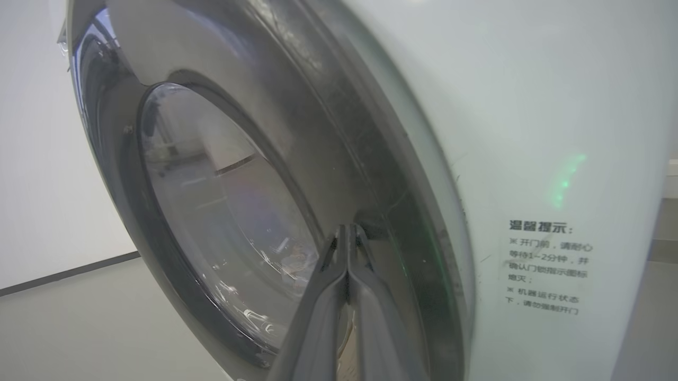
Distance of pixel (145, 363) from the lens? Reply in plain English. The picture puts pixel (145, 363) at a depth of 68.1 cm.
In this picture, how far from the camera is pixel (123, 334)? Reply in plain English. Pixel (123, 334) is at a depth of 80.8 cm.
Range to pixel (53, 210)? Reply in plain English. The distance between the lens and pixel (53, 210) is 106.9 cm.
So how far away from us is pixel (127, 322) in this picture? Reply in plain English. The picture puts pixel (127, 322) at a depth of 87.0 cm.
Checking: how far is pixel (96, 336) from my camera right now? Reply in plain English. Pixel (96, 336) sits 82.5 cm from the camera.
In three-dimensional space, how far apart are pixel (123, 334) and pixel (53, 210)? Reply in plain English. The direct distance between pixel (123, 334) and pixel (53, 210) works out to 72.9 cm.
